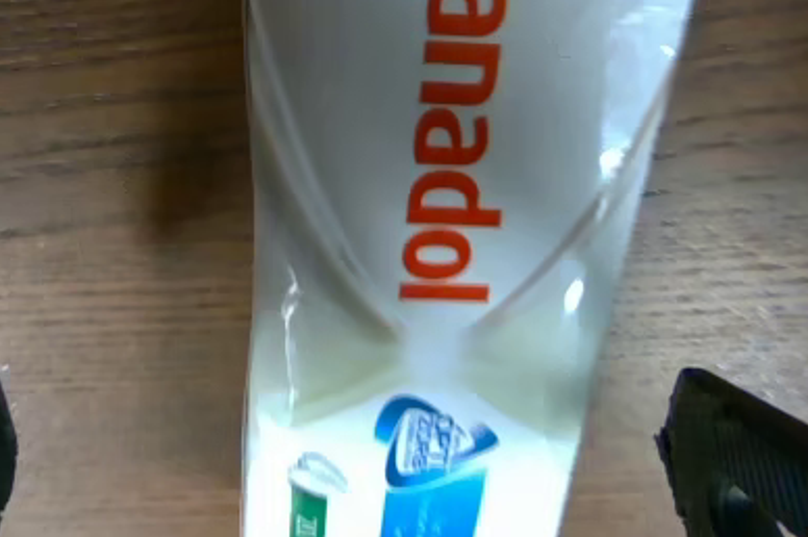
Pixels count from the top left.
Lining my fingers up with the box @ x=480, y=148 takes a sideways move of 0.6 inches to the right.
